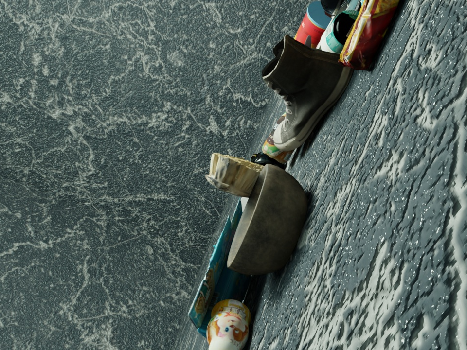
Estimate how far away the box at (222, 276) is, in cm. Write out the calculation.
Opposite edges: (241, 204), (195, 327)
Actual span: about 22.7 cm
Span in pixels = sqrt((241 - 195)^2 + (327 - 204)^2) = 131 px
Focal length: about 450 px
Depth = focal length * actual span / span in pixels = 450 * 22.7 / 131 = 78.0 cm
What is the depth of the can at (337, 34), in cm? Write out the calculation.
Opposite edges: (348, 9), (329, 52)
Actual span: about 7.3 cm
Span in pixels = sqrt((348 - 329)^2 + (52 - 9)^2) = 47 px
Depth = focal length * actual span / span in pixels = 450 * 7.3 / 47 = 69.9 cm
